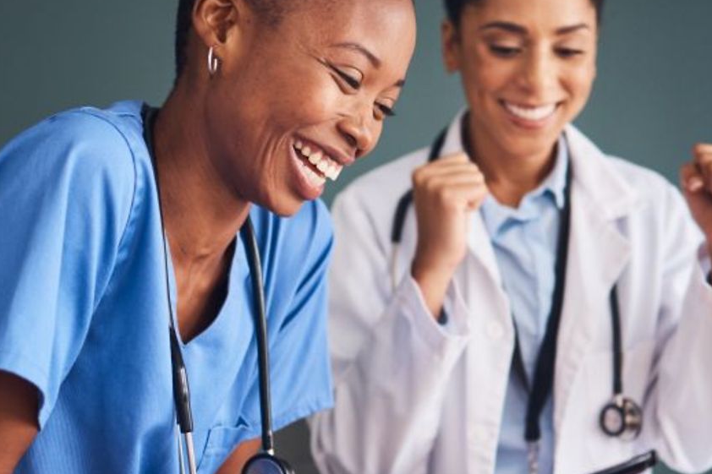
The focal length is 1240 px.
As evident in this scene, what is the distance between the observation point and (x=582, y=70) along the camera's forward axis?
2083 millimetres

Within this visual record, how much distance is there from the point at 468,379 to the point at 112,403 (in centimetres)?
98

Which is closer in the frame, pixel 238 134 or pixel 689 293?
pixel 238 134

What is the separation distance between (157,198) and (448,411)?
103 cm

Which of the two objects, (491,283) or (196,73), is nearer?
(196,73)

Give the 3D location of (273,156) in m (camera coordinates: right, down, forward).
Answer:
(-0.07, -0.07, 1.12)

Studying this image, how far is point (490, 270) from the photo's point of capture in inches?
79.7

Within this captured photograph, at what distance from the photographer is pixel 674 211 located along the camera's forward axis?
2212 millimetres

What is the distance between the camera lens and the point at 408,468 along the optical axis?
77.1 inches

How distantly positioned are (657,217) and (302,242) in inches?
40.0

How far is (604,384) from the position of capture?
2.04m

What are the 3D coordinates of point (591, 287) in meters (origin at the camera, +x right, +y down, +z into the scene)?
(0.39, 0.08, 2.08)

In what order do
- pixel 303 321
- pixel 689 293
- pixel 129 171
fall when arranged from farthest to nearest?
pixel 689 293, pixel 303 321, pixel 129 171

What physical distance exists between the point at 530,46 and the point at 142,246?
1136 millimetres

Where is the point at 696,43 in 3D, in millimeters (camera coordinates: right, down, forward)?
(837, -476, 3114)

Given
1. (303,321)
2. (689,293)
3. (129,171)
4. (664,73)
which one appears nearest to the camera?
(129,171)

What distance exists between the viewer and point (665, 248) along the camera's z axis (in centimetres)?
216

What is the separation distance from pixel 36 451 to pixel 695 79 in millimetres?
2418

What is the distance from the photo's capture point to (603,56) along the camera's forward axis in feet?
10.0

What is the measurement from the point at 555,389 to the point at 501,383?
11cm

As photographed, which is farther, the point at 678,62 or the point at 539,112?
the point at 678,62

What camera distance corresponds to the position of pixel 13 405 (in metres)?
0.92

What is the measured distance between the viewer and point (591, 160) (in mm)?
2218
